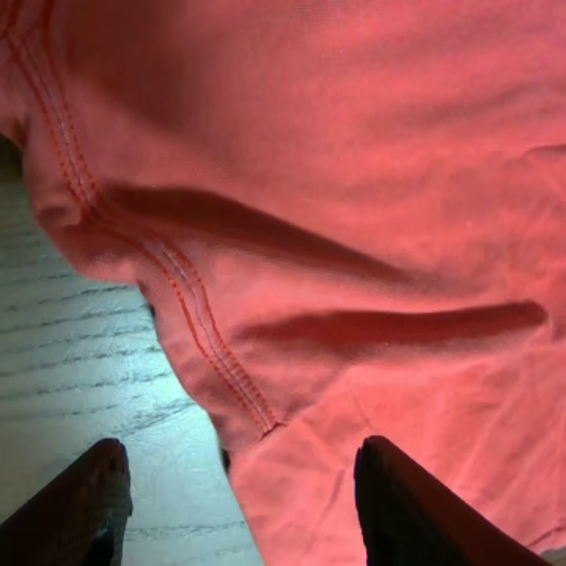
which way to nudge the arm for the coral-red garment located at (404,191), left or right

right

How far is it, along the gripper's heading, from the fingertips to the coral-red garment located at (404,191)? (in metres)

0.099 m

